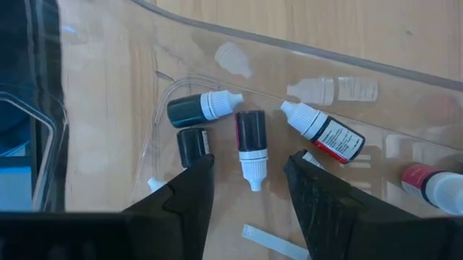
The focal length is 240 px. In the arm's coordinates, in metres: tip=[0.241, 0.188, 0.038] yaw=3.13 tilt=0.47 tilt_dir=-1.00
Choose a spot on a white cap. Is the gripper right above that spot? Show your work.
White cap: at (254, 168)
Where the gripper would land: (261, 163)
Gap right in the picture ≈ -0.004 m
Gap up in the picture ≈ -0.004 m
Picture right, in the arm's axes = (cos(yaw), sin(yaw)) = (cos(3.13), sin(3.13)) = (-1.000, 0.012)
Picture up, in the arm's axes = (-sin(yaw), cos(yaw)) = (-0.012, -1.000)
Move = gap right × picture right + gap up × picture up = -0.004 × (-1.000, 0.012) + (-0.004) × (-0.012, -1.000) = (0.004, 0.004) m
Target = tip + move = (0.241, 0.188) + (0.004, 0.004) = (0.245, 0.192) m
Length of the move = √(0.004² + 0.004²) = 0.006 m
Lined up (within 0.02 m)? 0.006 < 0.02, so yes
